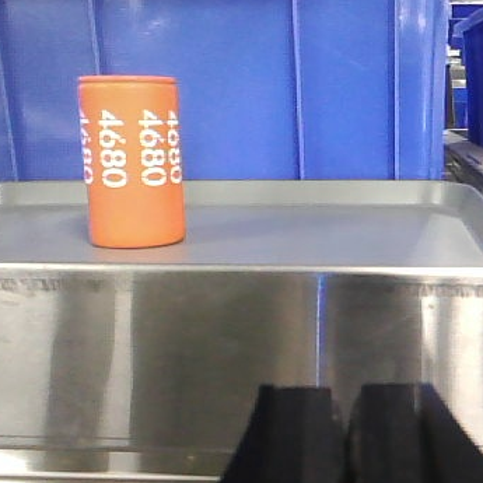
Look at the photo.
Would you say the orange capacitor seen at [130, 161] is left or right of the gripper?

left

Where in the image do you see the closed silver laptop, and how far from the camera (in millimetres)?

Can't see any closed silver laptop.

